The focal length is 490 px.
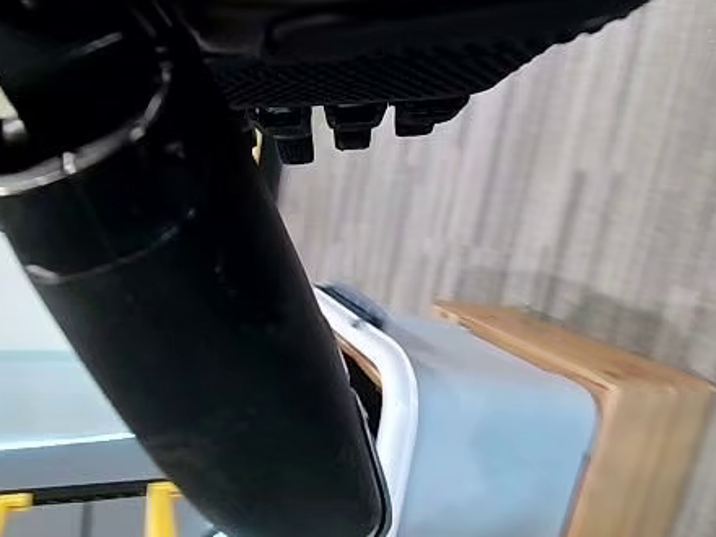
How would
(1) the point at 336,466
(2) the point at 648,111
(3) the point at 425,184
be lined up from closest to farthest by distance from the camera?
(1) the point at 336,466
(2) the point at 648,111
(3) the point at 425,184

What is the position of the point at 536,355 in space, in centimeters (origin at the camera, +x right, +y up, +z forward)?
(23.7, -11.7, 69.3)

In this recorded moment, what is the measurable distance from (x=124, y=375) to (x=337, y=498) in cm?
4.1

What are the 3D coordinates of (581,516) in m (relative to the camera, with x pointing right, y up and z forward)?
(0.260, -0.292, 0.606)

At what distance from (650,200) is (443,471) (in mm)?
540

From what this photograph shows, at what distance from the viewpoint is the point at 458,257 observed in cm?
114.3

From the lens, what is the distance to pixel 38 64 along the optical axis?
48mm

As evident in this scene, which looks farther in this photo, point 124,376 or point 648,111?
point 648,111

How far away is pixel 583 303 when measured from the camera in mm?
856

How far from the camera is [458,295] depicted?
3.713 ft

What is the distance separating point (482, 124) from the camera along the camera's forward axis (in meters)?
1.114

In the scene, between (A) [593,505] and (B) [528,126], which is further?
(B) [528,126]

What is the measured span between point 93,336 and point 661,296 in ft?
2.717

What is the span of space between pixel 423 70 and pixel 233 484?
0.069 m

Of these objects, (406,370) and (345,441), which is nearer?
(345,441)

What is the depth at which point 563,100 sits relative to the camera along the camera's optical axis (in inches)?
36.58

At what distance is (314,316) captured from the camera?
0.071 meters

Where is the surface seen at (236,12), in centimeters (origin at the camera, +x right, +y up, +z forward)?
(-1.4, 2.9, 5.5)

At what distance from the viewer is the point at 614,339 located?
801 mm

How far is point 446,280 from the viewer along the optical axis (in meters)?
1.171

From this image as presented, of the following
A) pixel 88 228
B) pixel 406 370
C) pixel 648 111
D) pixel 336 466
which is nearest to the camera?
pixel 88 228

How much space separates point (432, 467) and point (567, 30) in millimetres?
461

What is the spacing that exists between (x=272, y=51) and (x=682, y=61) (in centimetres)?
87.3
